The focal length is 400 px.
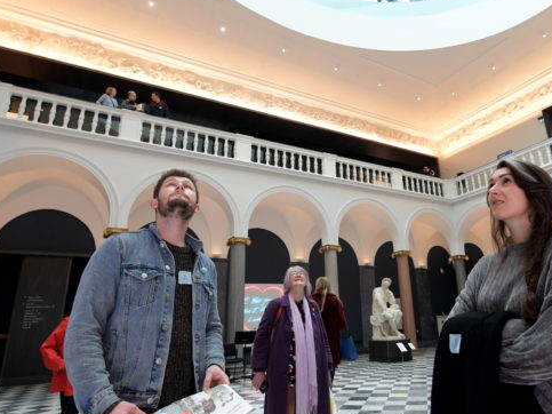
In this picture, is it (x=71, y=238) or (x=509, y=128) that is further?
(x=509, y=128)

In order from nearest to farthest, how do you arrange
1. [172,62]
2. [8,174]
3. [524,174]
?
[524,174]
[8,174]
[172,62]

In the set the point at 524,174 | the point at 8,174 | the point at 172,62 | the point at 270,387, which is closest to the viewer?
the point at 524,174

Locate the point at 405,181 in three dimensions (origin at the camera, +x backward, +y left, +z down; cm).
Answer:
(-1389, -475, -93)

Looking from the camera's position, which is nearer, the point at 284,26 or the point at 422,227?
the point at 284,26

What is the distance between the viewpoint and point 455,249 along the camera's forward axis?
13658 mm

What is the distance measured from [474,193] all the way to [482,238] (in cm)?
367

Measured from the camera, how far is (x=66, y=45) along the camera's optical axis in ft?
42.3

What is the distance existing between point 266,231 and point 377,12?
8703 millimetres

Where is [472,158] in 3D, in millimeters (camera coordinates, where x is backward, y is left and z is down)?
(-16136, -8603, -2113)

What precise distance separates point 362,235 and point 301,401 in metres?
12.3

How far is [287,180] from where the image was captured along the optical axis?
38.6 feet

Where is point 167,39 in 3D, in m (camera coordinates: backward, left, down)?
(-13.23, 3.28, -5.31)

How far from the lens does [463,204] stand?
44.8 feet

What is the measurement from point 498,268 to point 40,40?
14430 millimetres

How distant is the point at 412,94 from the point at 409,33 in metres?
2.65

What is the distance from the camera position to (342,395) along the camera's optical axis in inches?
270

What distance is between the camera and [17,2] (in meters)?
12.2

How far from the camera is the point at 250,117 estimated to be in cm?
1452

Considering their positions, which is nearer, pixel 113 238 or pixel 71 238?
pixel 113 238

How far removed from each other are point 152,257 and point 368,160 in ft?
51.8

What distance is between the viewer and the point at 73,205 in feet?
40.1

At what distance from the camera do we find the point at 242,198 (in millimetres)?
11068
